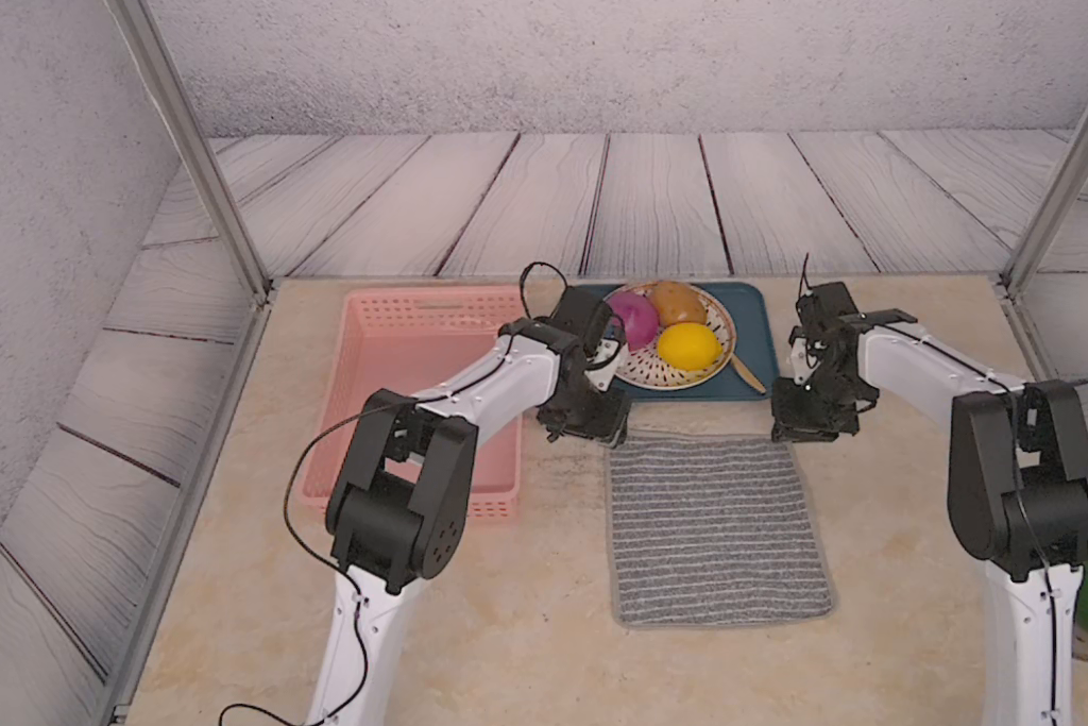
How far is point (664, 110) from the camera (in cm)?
105.2
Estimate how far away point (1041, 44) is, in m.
0.985
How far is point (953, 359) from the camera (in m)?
0.695
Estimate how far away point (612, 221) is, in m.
1.187
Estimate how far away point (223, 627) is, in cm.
89.4
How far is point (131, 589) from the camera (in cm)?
94.9
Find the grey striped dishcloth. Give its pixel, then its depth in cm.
(708, 530), 95.8 cm
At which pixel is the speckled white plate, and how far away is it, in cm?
(645, 368), 111.3 cm
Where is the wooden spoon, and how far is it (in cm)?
(738, 366), 112.5 cm
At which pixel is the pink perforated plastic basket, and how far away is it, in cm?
(412, 337), 115.3 cm
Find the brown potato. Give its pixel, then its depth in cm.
(678, 302), 113.8 cm
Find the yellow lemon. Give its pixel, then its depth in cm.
(684, 345), 110.0 cm
